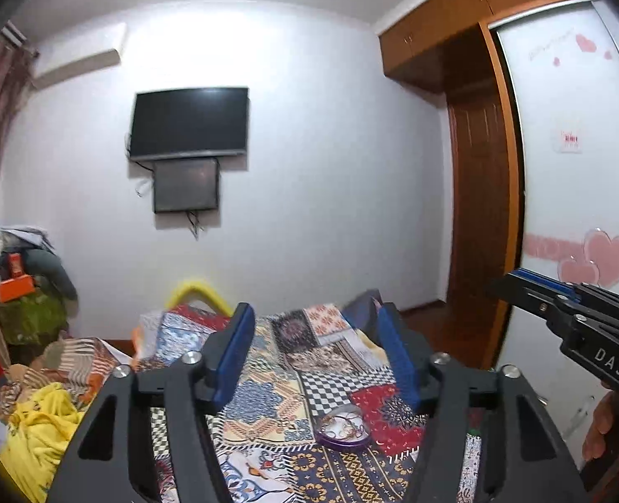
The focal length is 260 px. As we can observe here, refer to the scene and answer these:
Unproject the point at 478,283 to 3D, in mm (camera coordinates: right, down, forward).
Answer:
(1375, 273, 1745)

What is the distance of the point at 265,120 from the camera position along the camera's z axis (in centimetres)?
143.1

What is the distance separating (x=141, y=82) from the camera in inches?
42.88

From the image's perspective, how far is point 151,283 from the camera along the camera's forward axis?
1353mm

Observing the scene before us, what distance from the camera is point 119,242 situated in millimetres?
1241

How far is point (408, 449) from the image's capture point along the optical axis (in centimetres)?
30.4

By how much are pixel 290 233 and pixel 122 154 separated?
1209 mm

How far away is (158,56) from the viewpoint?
1.08 metres

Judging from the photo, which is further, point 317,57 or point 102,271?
point 317,57

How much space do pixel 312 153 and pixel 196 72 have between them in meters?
0.97

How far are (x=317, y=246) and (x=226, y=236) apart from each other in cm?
59.1

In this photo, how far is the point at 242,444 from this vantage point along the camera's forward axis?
33.7 cm

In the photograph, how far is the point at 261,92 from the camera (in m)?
1.38

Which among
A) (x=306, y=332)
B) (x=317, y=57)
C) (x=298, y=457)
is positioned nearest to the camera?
(x=298, y=457)

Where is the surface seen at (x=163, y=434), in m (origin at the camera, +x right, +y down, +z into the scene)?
(-0.309, 0.387, 0.367)

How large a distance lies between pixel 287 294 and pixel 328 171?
0.86m

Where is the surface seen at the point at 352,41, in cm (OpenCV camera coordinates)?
(32.5, -166.7, 149.7)

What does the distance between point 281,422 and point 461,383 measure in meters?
0.45

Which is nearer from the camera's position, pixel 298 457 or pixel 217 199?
pixel 298 457

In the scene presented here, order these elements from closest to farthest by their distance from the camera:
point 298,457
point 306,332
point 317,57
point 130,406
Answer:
point 130,406, point 298,457, point 306,332, point 317,57

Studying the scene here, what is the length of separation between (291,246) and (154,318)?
1044mm

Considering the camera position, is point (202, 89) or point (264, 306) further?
point (264, 306)

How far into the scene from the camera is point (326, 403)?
0.47m
